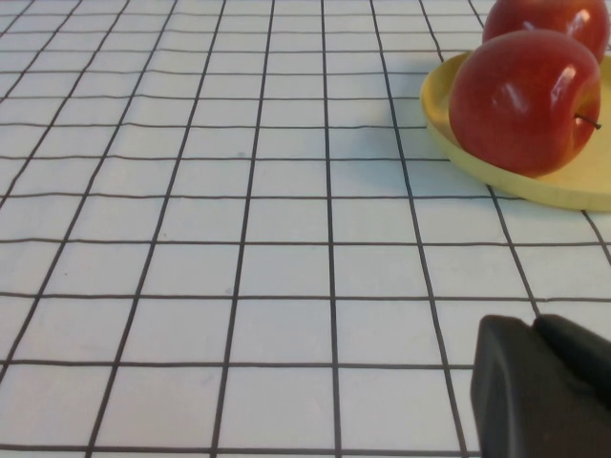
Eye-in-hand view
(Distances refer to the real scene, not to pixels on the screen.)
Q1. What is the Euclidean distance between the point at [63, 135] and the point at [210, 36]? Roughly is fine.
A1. About 7 inches, straight-line.

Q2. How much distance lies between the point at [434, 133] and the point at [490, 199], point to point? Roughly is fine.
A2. Around 2 inches.

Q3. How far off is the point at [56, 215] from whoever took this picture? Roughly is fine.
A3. Maybe 13 inches.

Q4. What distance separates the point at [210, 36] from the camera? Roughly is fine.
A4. Its depth is about 20 inches.

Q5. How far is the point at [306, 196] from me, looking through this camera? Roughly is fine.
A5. Around 14 inches.

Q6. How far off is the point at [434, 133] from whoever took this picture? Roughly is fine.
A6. That's 14 inches.

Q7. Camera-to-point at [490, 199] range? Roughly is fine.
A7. I'd estimate 13 inches.

